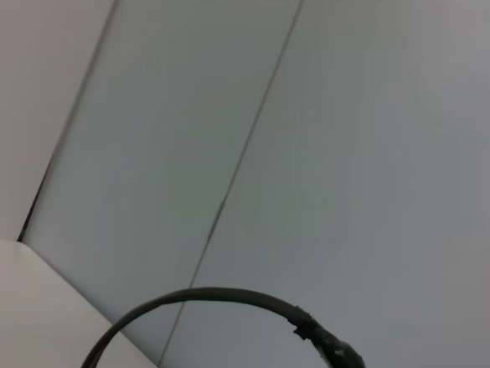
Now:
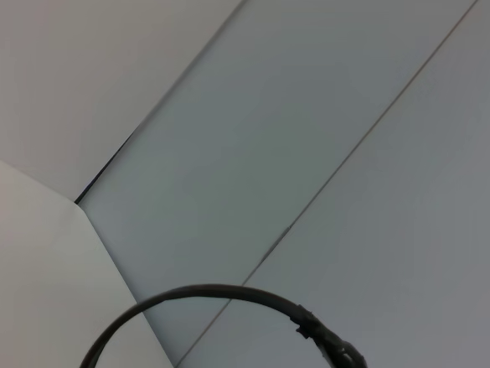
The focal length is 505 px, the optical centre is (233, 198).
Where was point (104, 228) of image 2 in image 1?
[53, 257]
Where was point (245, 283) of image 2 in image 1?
[198, 267]
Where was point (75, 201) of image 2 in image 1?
[18, 239]
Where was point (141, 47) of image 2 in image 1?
[33, 70]
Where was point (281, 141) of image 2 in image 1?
[193, 123]
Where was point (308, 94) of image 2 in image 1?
[205, 70]
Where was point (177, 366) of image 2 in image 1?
[159, 364]
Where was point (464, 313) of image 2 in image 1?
[392, 232]
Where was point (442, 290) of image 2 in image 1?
[369, 217]
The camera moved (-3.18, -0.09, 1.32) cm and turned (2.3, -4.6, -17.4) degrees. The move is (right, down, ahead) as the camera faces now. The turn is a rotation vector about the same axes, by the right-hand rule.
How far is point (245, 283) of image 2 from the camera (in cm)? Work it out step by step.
Match in image 1: (198, 267)
Lens distortion: small
Without the rotation = (198, 267) rotated by (-2.3, 4.6, 17.4) degrees = (216, 280)
Parallax in x = 216 - 245 = -29 px
Pixels from centre = 216 - 233 = -17 px
Depth = (focal length * move right - pixels from centre * move ahead) / parallax = (505 * (-3.18) - (-17) * 1.32) / (-29) = (-1605.9 - (-22.44)) / (-29) = -1583.46 / (-29) = 54.6 cm
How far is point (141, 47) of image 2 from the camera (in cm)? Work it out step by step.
Match in image 1: (33, 70)
Lens distortion: small
Without the rotation = (33, 70) rotated by (-2.3, 4.6, 17.4) degrees = (122, 48)
Parallax in x = 122 - 141 = -19 px
Pixels from centre = 122 - 233 = -111 px
Depth = (focal length * move right - pixels from centre * move ahead) / parallax = (505 * (-3.18) - (-111) * 1.32) / (-19) = (-1605.9 - (-146.52)) / (-19) = -1459.38 / (-19) = 76.8 cm
